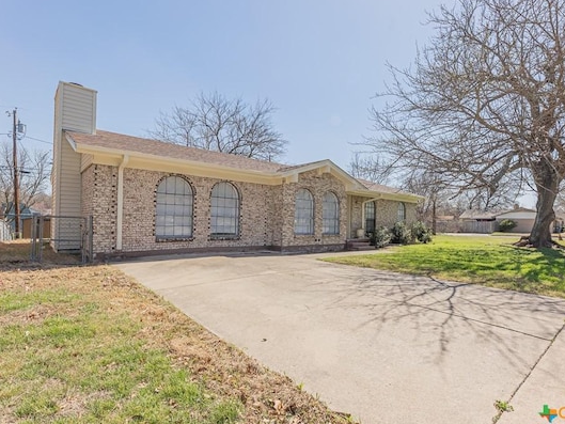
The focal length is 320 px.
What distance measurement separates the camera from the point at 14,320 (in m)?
4.21

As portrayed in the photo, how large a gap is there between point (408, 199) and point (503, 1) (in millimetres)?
12672

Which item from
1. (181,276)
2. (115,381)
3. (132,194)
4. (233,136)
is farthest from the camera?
(233,136)

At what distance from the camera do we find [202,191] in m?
11.3

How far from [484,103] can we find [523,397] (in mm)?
9192

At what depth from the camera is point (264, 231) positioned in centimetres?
1297

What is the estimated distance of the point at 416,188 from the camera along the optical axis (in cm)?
1232

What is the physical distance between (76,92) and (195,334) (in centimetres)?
1181

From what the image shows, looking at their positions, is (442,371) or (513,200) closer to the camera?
(442,371)

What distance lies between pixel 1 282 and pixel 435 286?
28.7ft

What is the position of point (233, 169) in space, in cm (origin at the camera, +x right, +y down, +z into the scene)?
(-178, -156, 1148)

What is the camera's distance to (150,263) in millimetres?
8978

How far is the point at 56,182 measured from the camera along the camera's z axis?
457 inches

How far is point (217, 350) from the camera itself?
333 cm

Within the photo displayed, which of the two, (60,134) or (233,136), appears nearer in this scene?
(60,134)

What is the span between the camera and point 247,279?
278 inches

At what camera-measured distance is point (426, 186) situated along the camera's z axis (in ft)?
39.2

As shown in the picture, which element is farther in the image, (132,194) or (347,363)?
(132,194)

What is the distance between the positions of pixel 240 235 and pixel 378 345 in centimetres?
921

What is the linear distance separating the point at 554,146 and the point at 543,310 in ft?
22.4

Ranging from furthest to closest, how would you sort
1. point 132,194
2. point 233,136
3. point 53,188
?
point 233,136, point 53,188, point 132,194

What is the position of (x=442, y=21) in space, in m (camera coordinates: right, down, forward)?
(4.79, -5.68, 9.24)

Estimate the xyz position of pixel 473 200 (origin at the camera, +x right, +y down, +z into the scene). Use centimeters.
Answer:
(820, -51, 1334)
